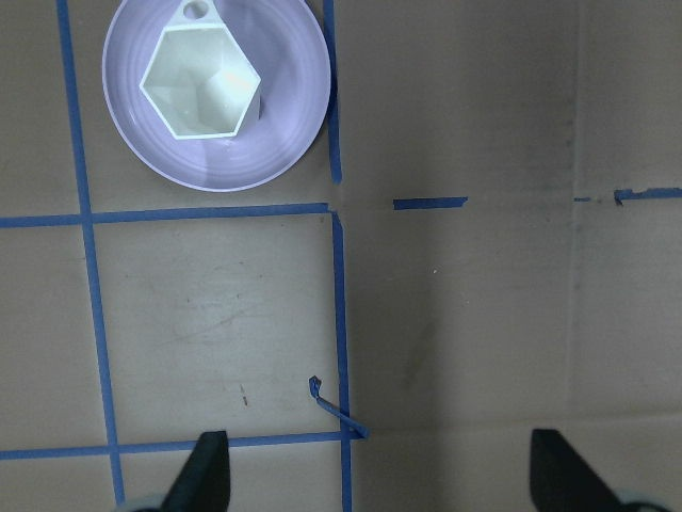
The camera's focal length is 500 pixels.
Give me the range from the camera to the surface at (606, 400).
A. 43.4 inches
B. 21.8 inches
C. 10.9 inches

B.

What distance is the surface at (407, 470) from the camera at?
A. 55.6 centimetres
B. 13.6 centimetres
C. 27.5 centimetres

A.

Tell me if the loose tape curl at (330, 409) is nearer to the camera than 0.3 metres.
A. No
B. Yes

A.

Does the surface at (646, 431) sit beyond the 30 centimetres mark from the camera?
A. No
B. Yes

B.

